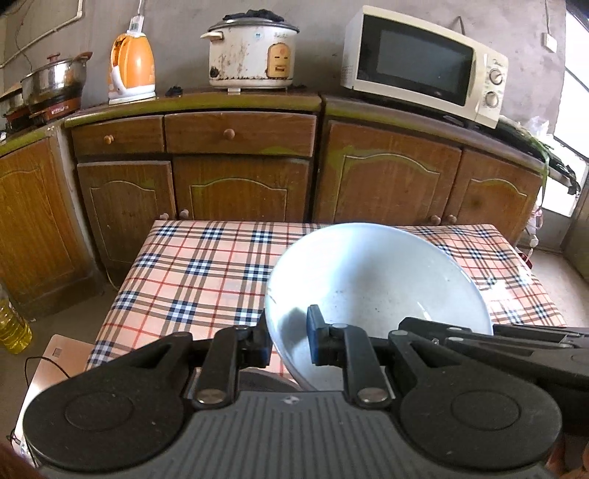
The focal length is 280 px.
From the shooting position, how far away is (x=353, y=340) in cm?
9.2

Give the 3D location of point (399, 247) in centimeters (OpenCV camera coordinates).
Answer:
(7.2, -0.3, 17.6)

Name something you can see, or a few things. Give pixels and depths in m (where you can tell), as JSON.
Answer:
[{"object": "plaid-clothed table", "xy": [191, 273], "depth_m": 0.441}, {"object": "steel pot", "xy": [55, 79]}, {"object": "orange kettle", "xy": [133, 70], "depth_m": 0.583}, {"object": "microwave", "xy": [423, 63], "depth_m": 0.533}, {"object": "large white bowl", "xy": [376, 280], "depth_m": 0.185}, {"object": "rice cooker", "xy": [250, 55], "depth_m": 0.604}]

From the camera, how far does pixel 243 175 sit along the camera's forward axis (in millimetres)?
681

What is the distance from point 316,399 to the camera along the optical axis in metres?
0.06

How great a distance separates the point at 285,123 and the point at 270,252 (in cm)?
30.2

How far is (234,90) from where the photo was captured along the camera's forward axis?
2.233 ft

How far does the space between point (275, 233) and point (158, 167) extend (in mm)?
392

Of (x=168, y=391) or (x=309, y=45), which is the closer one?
(x=168, y=391)

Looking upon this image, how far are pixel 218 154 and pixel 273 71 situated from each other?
0.29m

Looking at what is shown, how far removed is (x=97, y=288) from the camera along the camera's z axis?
0.90 meters

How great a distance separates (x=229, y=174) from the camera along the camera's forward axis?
67.6 cm

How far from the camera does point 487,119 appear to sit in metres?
0.59

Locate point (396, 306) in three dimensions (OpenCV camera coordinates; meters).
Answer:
(0.071, 0.038, 0.178)

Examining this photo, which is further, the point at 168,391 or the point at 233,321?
the point at 233,321

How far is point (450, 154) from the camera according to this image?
1.979 ft

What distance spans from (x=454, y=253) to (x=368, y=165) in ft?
0.98

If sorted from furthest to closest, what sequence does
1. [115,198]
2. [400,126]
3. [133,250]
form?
[133,250], [115,198], [400,126]
